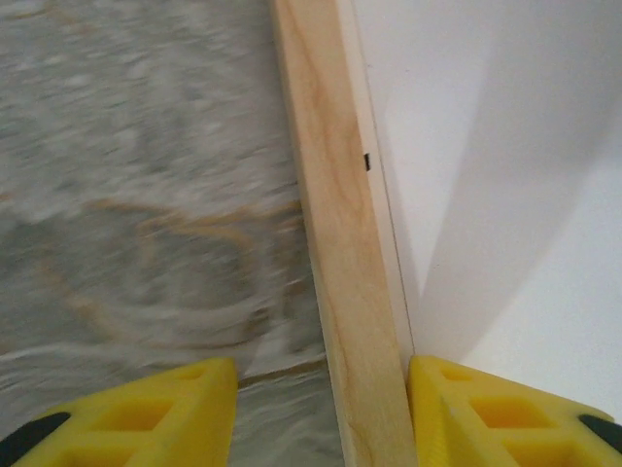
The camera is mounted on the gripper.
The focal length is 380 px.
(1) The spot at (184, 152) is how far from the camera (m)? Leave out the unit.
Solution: 0.097
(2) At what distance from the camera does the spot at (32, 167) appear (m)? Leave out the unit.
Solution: 0.091
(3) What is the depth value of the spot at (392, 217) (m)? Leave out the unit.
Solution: 0.109
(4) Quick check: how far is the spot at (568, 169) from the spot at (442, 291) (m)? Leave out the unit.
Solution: 0.062
